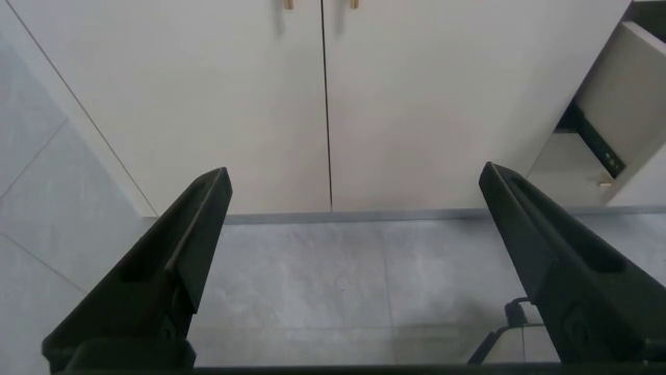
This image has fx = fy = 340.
From the viewpoint of this photo, the spot at column 476, row 148 is 0.60 meters away.
Seen from the camera, the spot at column 302, row 135 lies at a depth of 0.58 meters.
Of the spot at column 313, row 155 and the spot at column 199, row 24, the lower depth value goes to the spot at column 199, row 24.
